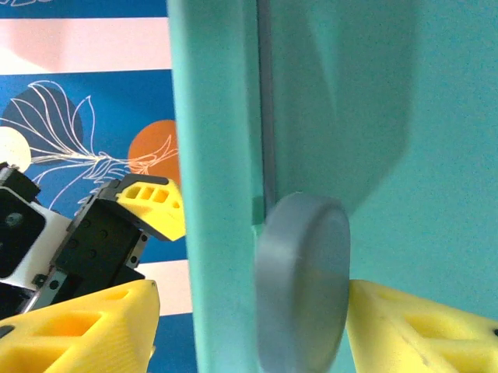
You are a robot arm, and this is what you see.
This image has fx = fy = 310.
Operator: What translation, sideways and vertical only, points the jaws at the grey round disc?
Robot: 0.012 m right; 0.018 m up.
